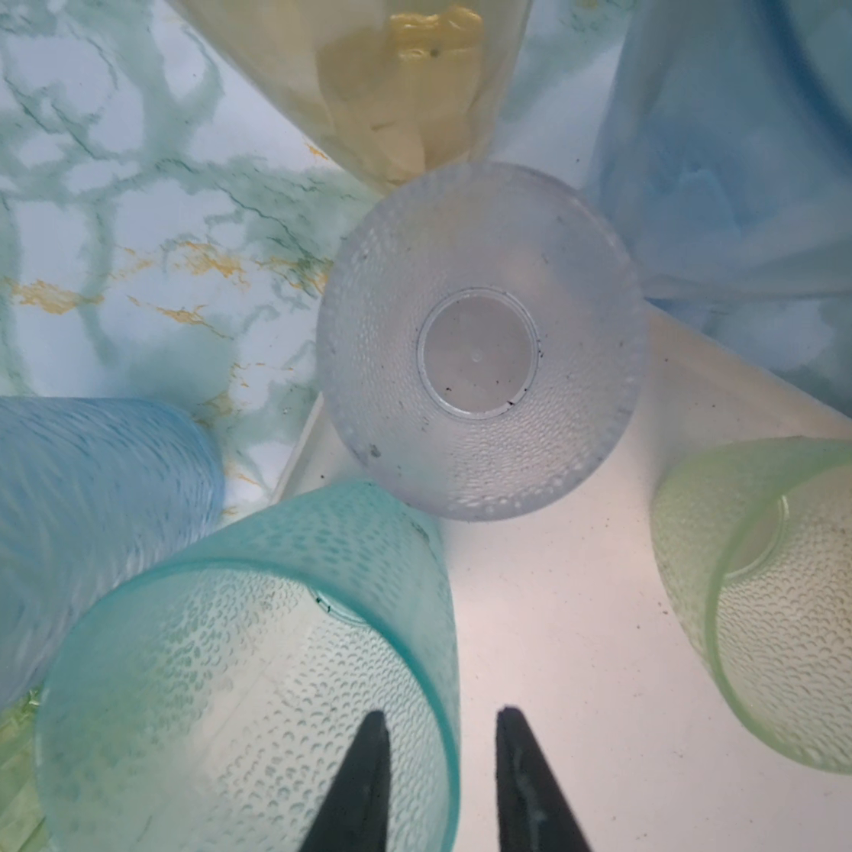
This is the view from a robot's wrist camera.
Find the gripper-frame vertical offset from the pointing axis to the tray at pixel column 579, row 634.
2.7 inches down
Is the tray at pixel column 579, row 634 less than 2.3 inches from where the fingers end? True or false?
false
